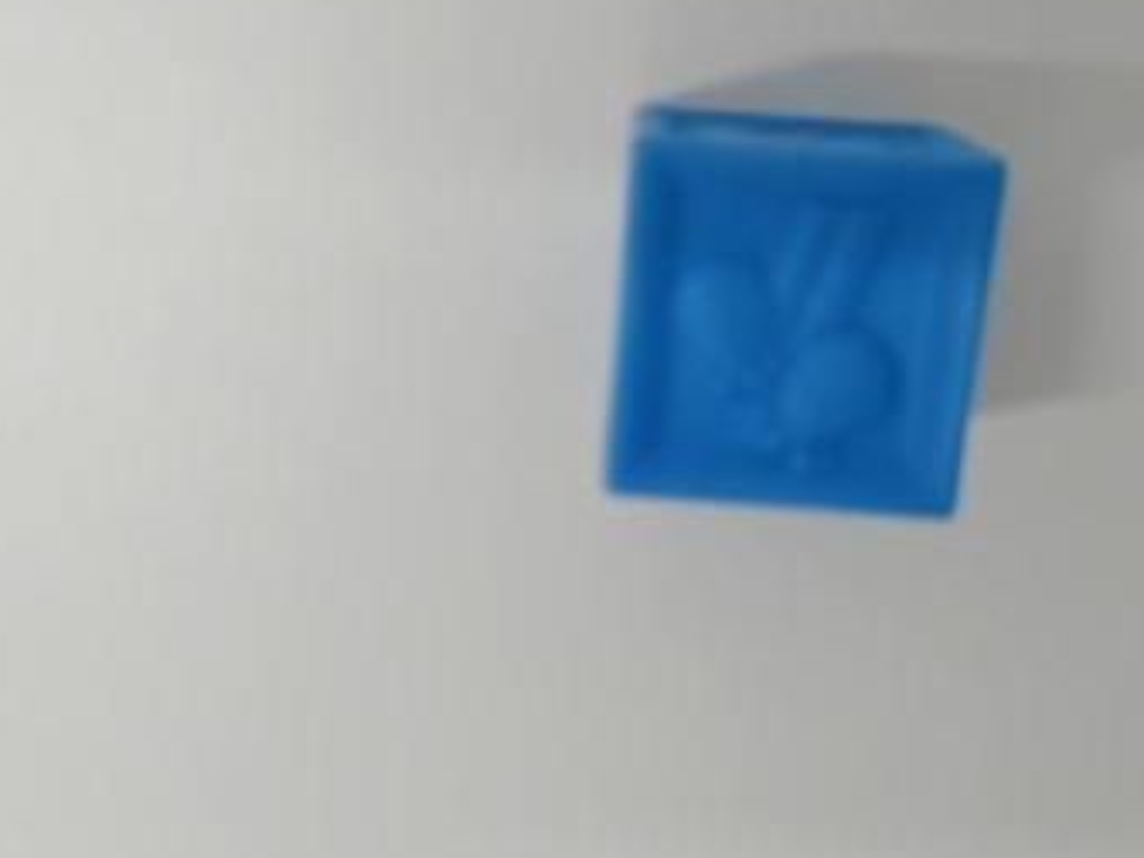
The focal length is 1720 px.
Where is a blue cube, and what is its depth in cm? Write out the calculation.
Location: (805, 270)
Opposite edges: (624, 296), (981, 324)
Span in pixels = √((981 − 624)² + (324 − 296)²) = 358 px
True span ≈ 5.3 cm
Depth = focal length × true span ÷ span in pixels = 1720 × 5.3 ÷ 358 = 25.5 cm
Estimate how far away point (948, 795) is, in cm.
32.8
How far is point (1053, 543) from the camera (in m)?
0.32
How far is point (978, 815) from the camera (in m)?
0.33
